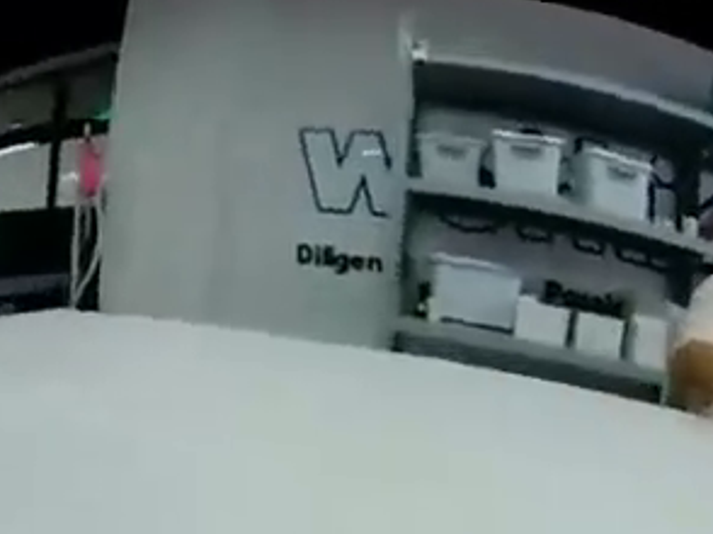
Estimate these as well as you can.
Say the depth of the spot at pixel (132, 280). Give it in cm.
Approx. 270.4 centimeters
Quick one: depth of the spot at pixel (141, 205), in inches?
Approx. 106.4 inches
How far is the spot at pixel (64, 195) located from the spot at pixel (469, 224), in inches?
Approx. 118.4 inches
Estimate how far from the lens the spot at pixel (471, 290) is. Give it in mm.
Approx. 2236 millimeters
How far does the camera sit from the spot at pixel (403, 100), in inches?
Approx. 80.4 inches
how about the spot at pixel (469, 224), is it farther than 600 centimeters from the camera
Nope
